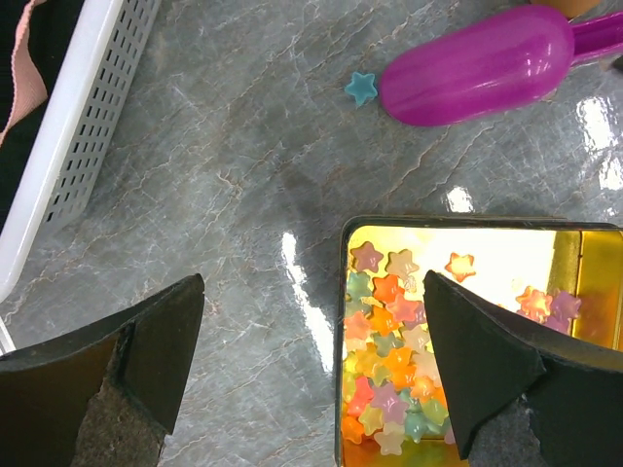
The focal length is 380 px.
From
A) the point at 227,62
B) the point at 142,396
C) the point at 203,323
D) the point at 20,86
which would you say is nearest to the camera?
the point at 142,396

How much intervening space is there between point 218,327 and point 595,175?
29.1cm

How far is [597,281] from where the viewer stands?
252 mm

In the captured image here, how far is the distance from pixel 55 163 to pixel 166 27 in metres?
0.143

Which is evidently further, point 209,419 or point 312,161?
point 209,419

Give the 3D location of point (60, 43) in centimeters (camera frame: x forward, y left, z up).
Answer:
(19.1, 13.0, 9.7)

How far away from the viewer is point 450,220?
22.1cm

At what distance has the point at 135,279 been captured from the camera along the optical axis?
0.281 m

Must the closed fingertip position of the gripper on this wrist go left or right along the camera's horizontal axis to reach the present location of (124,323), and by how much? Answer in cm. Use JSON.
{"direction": "left", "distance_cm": 4.6}

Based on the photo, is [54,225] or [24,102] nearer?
[24,102]

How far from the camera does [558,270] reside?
26.9 centimetres

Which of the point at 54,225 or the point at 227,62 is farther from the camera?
the point at 227,62

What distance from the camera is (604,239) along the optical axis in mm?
241

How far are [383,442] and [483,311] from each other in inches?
8.39

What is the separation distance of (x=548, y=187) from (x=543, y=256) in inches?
1.93

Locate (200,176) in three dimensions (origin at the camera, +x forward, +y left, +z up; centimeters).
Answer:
(27.0, 8.3, 4.1)

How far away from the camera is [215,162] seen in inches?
10.59

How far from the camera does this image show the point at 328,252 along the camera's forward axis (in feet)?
0.904

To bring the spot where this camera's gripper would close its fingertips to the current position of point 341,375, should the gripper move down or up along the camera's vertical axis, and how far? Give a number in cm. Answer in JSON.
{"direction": "down", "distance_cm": 6.7}

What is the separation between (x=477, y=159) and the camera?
26.5 centimetres

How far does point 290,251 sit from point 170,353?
6.51 inches

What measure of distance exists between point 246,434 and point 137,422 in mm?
229

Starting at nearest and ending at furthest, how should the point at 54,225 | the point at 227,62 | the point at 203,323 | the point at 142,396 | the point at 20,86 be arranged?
the point at 142,396
the point at 20,86
the point at 54,225
the point at 227,62
the point at 203,323

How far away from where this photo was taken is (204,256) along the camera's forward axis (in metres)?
0.278

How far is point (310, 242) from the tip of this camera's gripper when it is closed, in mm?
126

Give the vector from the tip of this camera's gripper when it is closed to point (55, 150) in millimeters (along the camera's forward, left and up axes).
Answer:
(16, 113, 56)

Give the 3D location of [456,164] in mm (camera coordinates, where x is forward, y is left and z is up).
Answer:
(266, -97, 49)
